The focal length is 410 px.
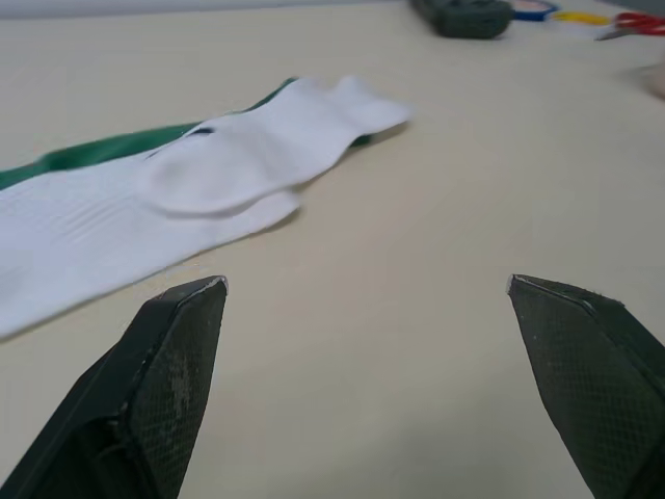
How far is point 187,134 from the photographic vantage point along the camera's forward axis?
24.7 cm

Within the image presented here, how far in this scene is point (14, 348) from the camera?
7.28 inches

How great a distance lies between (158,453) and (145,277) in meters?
0.173

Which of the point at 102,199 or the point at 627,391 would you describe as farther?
the point at 102,199

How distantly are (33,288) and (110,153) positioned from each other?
0.096m

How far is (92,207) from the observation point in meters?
0.222

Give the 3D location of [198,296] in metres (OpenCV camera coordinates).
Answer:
(-0.027, 0.010, 0.082)

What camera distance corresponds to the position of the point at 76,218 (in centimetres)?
21.8

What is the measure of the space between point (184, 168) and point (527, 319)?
7.89 inches

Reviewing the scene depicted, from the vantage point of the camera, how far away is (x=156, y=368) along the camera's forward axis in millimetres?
62

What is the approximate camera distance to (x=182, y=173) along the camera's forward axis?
0.762 ft

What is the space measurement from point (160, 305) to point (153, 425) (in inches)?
0.86

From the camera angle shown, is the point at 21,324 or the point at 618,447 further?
the point at 21,324

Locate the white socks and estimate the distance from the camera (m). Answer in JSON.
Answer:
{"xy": [208, 187], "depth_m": 0.233}

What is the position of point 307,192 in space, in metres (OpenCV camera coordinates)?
(-0.018, -0.038, 0.281)

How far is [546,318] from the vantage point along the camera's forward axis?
0.085m

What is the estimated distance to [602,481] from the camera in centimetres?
6.8
